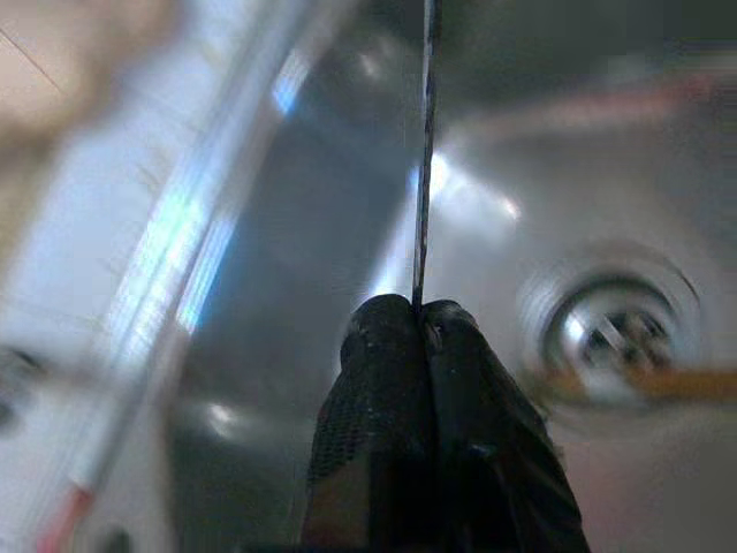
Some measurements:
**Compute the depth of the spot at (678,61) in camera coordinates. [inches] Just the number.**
10.4

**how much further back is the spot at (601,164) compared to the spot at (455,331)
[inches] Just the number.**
8.8

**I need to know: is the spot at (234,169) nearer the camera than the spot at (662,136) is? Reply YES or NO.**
NO

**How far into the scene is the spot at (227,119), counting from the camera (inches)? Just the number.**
14.6

